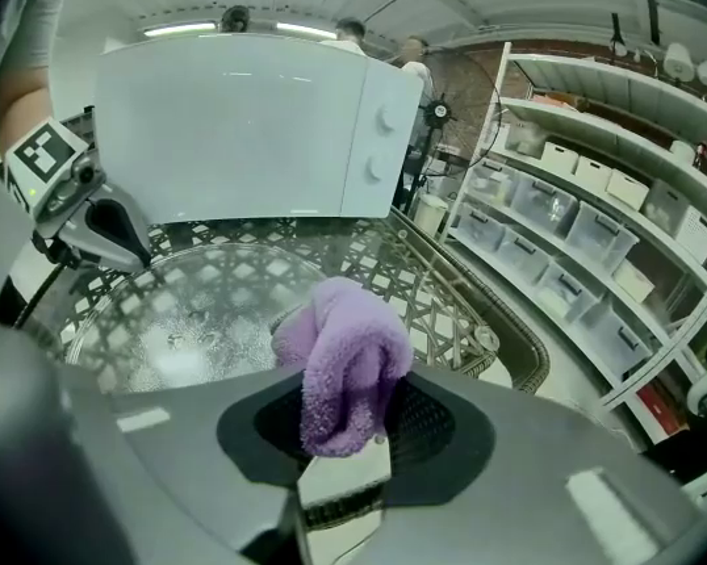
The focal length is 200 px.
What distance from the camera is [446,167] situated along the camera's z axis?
6.172 ft

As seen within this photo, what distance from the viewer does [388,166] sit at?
0.917 feet

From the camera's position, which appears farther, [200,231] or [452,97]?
[452,97]

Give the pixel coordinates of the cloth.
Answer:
(344, 356)

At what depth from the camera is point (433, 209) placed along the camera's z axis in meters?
1.601

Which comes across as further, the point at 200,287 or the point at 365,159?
the point at 365,159

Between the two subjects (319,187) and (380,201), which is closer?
(319,187)

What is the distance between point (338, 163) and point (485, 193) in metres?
1.630

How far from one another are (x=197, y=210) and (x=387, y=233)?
31.1cm

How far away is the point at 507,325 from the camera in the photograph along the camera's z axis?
0.206 meters

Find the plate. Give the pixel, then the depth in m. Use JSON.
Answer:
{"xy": [195, 312], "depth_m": 0.163}

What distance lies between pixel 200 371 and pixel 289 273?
5.39 inches

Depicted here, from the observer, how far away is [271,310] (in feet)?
0.610

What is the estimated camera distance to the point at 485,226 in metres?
1.427

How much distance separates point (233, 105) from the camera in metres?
0.158

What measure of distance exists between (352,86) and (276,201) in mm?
191

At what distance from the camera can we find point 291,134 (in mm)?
207

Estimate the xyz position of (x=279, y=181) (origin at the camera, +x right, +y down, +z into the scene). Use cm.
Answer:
(-10.5, -13.7, 24.5)

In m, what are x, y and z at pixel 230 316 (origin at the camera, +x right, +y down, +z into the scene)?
(-0.114, 0.033, 0.170)
